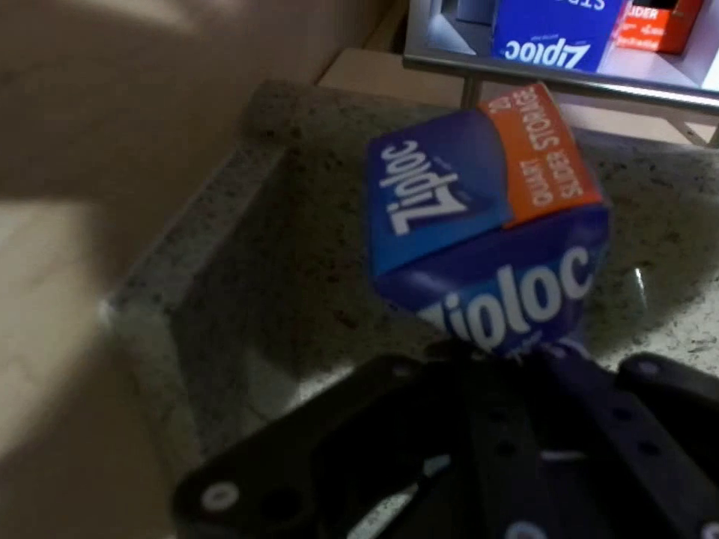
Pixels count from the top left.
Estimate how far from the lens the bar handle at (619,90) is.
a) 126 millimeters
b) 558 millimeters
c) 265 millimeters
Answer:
c) 265 millimeters
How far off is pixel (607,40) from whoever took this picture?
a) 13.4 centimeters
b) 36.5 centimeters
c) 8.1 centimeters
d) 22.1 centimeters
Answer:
b) 36.5 centimeters
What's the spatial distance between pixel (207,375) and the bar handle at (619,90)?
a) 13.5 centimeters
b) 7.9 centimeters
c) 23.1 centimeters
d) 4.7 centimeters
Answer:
c) 23.1 centimeters
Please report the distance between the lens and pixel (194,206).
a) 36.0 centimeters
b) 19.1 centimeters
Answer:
b) 19.1 centimeters
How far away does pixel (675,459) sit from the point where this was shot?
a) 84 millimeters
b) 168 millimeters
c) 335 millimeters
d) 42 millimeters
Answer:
a) 84 millimeters
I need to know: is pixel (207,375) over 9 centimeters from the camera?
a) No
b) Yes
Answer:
b) Yes
